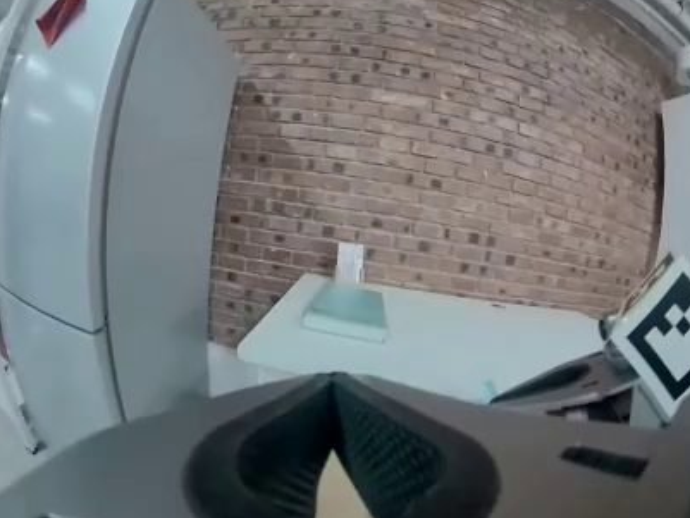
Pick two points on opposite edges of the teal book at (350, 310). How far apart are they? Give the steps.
Physical size ≈ 16.9 cm
Endpoints: (309, 302), (386, 317)
Size in pixels = √((386 - 309)² + (317 - 302)²) = 78 px
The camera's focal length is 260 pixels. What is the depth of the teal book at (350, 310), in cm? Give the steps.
Distance = focal length · physical size / size in pixels = 260 · 16.9 / 78 = 56.3 cm
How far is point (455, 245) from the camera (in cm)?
91.7
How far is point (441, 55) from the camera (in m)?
0.82
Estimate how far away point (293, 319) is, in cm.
53.6
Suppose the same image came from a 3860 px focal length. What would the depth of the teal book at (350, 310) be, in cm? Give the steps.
Distance = focal length · physical size / size in pixels = 3860 · 16.9 / 78 = 836.3 cm
